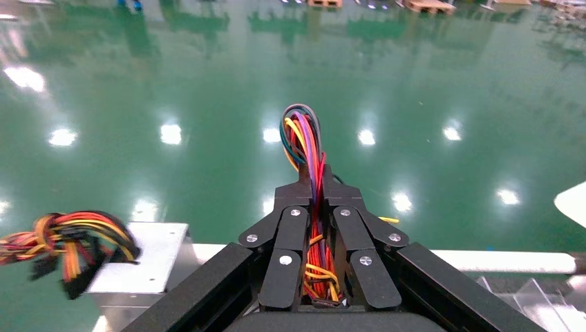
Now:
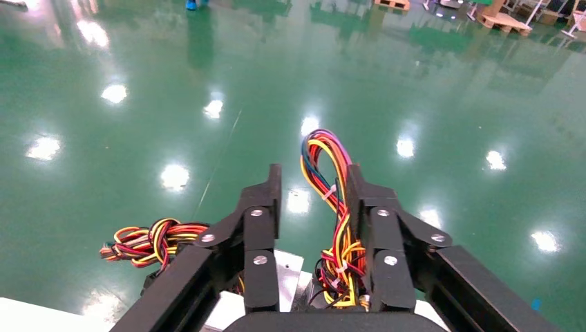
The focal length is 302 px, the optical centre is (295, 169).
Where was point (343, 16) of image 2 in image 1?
[282, 21]
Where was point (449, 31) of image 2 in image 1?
[383, 20]
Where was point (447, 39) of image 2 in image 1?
[383, 28]
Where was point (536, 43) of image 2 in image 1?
[463, 20]
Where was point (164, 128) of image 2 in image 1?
[115, 159]
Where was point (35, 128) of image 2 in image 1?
out of view
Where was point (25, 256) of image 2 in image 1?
out of view
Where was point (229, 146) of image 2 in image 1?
[184, 164]
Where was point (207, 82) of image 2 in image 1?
[156, 107]
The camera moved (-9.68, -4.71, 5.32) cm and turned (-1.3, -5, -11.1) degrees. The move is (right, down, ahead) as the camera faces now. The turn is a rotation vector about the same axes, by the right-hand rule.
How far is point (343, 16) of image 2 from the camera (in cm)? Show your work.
Same point in image 1: (282, 21)
Lens distortion: small
With the camera's turn undone = (282, 21) rotated by (1.3, 5, 11.1) degrees = (338, 15)
Shift in x = 338 − 343 = -5 px, too small to triangulate
Estimated depth ≈ 408.4 cm
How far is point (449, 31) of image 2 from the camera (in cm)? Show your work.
Same point in image 1: (383, 20)
Lens distortion: small
With the camera's turn undone = (383, 20) rotated by (1.3, 5, 11.1) degrees = (443, 29)
Shift in x = 443 − 449 = -6 px, too small to triangulate
Estimated depth ≈ 428.9 cm
